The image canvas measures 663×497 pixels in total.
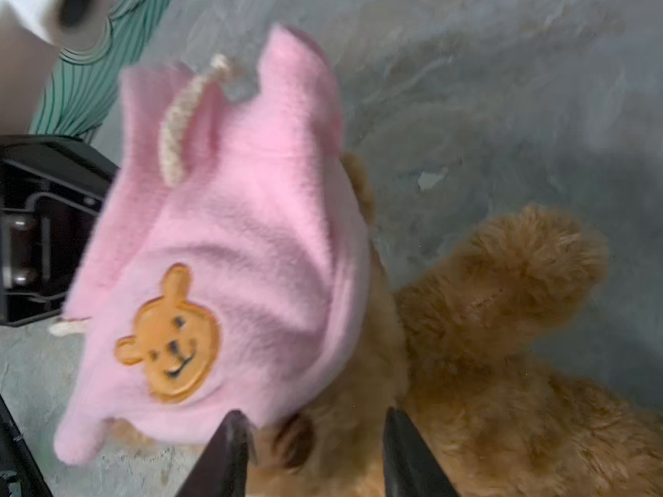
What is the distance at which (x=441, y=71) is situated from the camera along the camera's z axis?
0.331m

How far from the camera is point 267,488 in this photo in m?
0.106

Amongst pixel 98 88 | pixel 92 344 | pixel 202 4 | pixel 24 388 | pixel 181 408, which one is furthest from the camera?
pixel 98 88

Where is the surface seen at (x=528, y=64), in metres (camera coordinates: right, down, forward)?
(0.152, -0.135, 0.297)

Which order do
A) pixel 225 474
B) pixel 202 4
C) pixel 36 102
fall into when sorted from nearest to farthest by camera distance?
pixel 225 474 < pixel 36 102 < pixel 202 4

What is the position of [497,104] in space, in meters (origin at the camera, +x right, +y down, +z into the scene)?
(0.128, -0.106, 0.300)

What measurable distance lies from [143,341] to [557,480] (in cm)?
15.8

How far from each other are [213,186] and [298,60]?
4.7 cm

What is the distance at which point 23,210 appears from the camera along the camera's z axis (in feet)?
0.449

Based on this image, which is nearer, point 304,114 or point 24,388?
point 304,114

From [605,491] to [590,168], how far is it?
179 millimetres

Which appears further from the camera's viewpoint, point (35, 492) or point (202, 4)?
point (202, 4)

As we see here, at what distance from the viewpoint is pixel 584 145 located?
0.264 meters

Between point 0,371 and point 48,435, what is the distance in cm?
16.3

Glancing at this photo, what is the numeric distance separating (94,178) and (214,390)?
0.323 feet

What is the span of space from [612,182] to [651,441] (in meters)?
0.150

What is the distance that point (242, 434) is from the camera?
92 millimetres

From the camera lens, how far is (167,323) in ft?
0.372

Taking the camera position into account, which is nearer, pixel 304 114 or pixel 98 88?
pixel 304 114

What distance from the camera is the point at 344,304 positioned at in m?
0.107

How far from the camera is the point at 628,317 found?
22.9cm

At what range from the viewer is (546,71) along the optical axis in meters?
0.289

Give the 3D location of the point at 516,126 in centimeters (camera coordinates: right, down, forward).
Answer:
(13.6, -8.6, 28.8)
